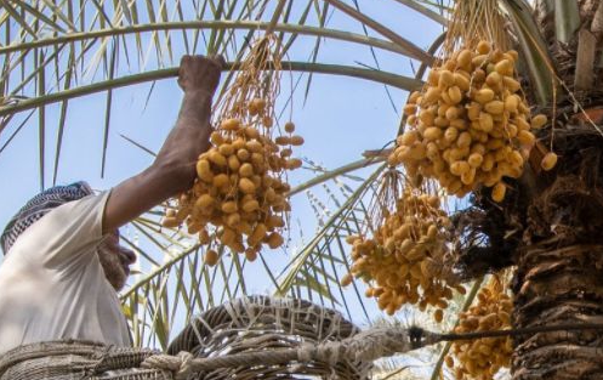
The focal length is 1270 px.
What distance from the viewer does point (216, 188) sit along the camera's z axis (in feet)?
8.92

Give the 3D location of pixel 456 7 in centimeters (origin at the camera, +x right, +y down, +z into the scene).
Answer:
(34, -39, 273)

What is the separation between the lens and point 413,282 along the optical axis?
126 inches

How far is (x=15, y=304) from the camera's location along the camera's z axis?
9.24 feet

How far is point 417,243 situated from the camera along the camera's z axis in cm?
313

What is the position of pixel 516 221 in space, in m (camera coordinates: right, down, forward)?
(0.54, 0.08, 3.15)

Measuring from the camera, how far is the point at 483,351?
3516mm

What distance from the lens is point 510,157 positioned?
8.25ft

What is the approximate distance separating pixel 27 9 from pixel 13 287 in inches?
40.8

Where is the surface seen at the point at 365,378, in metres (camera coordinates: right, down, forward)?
(0.14, 0.41, 2.76)

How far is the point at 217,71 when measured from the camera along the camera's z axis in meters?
3.13

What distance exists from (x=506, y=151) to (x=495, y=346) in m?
1.15

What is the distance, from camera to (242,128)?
9.20 feet

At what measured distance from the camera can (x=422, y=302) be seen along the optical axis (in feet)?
10.7

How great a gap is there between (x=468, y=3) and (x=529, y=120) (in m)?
0.31

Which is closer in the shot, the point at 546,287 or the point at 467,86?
the point at 467,86

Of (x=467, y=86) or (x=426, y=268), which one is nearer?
(x=467, y=86)

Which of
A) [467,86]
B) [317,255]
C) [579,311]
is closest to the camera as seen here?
[467,86]

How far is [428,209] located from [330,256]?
4.50 feet

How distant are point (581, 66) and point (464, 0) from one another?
480 millimetres

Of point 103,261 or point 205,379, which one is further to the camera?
point 103,261

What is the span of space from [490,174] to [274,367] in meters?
0.61

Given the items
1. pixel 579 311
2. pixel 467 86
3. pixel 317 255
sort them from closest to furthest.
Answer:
pixel 467 86 → pixel 579 311 → pixel 317 255
